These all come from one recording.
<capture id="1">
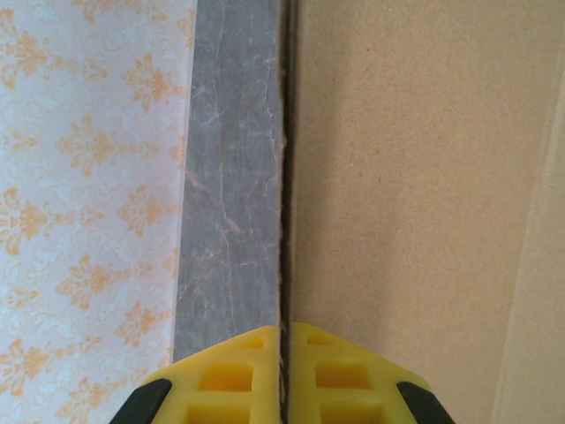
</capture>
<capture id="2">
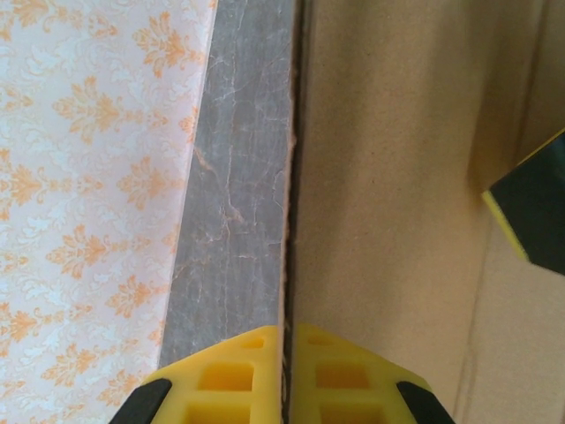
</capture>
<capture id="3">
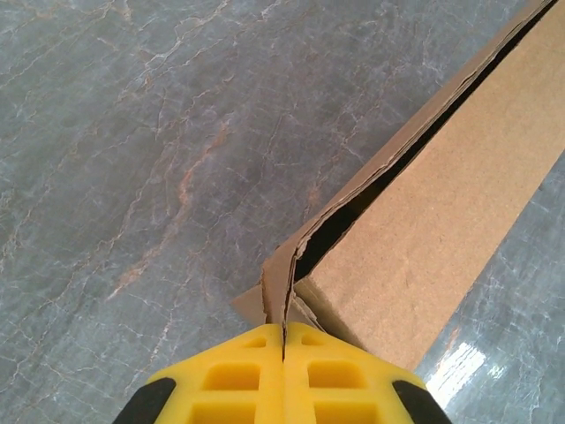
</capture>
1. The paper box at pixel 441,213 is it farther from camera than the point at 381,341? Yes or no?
yes
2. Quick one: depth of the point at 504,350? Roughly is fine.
296mm
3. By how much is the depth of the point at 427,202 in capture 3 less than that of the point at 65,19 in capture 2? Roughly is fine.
124mm
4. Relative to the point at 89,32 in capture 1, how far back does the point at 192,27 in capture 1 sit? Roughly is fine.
63mm
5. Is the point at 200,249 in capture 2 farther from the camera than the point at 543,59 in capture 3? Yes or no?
yes
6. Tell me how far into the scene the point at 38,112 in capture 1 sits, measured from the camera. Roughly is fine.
301mm
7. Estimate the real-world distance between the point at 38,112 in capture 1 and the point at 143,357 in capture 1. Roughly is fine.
311mm
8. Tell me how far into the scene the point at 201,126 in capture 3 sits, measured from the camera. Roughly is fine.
317mm
